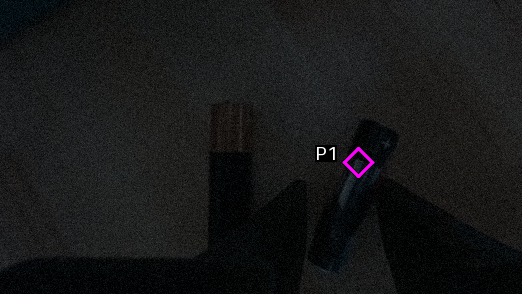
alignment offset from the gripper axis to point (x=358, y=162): 0.5 cm right / 1.4 cm up
